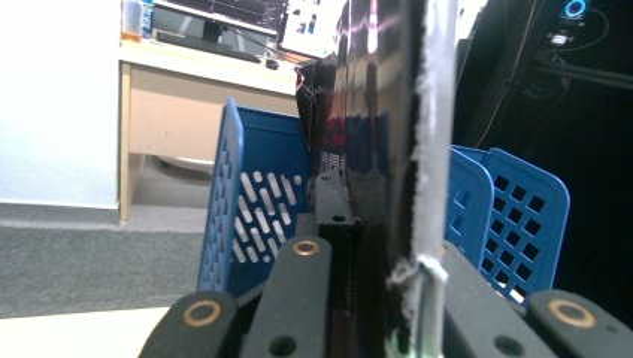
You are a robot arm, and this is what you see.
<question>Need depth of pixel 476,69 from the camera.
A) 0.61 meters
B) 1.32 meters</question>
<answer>B)</answer>
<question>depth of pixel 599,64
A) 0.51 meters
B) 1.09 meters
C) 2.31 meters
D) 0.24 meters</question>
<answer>B)</answer>
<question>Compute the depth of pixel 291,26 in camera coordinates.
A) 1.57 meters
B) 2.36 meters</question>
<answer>A)</answer>
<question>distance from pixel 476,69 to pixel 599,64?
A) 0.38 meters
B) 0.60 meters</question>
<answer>A)</answer>
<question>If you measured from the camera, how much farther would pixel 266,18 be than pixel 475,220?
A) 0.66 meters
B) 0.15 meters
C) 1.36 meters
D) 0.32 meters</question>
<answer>C)</answer>
